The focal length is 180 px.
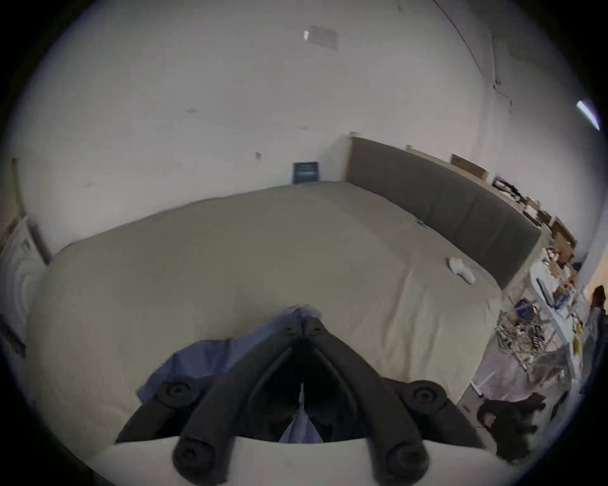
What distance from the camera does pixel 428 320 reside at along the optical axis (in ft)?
1.22

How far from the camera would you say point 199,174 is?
0.78m

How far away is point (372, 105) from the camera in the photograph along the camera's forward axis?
991 mm

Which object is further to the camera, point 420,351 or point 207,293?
point 207,293

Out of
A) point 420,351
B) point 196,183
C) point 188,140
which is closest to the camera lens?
point 420,351

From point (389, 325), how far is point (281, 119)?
103.3 cm

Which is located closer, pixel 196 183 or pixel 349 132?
pixel 196 183

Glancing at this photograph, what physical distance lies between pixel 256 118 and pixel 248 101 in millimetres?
103

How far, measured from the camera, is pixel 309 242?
603 mm

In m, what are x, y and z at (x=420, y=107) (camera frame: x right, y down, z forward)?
(1.111, -1.310, 1.148)

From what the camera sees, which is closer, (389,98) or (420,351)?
(420,351)

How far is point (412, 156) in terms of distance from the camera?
2.272ft

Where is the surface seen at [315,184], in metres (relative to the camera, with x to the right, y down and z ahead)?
(0.072, -0.370, 1.080)

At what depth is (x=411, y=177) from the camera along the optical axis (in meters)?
0.72

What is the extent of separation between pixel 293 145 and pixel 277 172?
0.18m

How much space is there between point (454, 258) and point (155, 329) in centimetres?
95.9

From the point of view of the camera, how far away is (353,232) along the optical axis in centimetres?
66.4

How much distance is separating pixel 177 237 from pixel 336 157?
105.9 centimetres

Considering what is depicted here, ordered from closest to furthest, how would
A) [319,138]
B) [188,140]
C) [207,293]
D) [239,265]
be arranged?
[207,293] < [239,265] < [188,140] < [319,138]

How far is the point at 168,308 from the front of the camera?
0.35 m

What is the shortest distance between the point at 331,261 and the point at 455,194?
604mm

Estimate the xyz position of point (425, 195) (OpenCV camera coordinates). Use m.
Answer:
(0.549, -0.222, 0.676)

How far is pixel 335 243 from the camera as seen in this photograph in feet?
2.00
